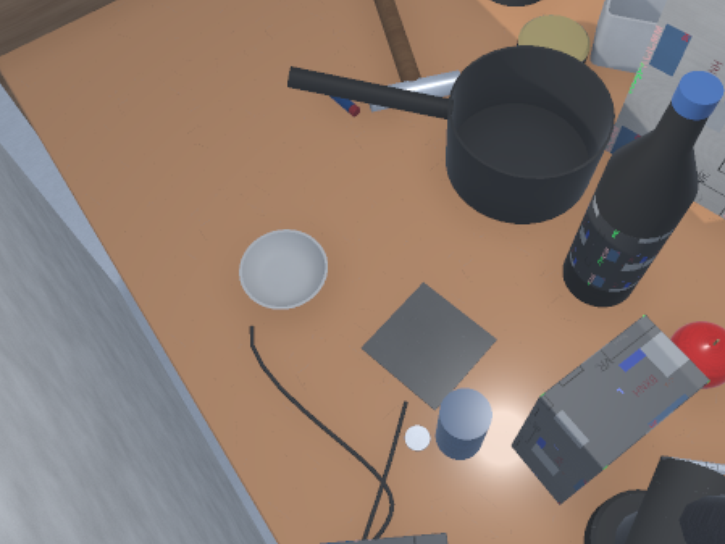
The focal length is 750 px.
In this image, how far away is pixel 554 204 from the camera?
2.582 ft

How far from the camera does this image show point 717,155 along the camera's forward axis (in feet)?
2.45

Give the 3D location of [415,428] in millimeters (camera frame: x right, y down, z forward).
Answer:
(52, 151, 725)

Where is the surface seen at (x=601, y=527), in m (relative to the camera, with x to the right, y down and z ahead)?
(0.207, 0.220, 0.647)

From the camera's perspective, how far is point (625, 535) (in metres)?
0.61

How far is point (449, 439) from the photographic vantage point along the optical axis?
65.7 cm

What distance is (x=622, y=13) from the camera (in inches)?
36.27

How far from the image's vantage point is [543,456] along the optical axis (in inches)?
25.39

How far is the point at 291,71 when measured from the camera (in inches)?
30.13

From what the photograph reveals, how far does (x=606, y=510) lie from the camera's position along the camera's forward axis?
2.141 ft

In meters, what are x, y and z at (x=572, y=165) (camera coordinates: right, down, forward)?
(0.238, -0.121, 0.844)

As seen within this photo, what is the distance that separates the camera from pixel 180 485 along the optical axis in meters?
0.79
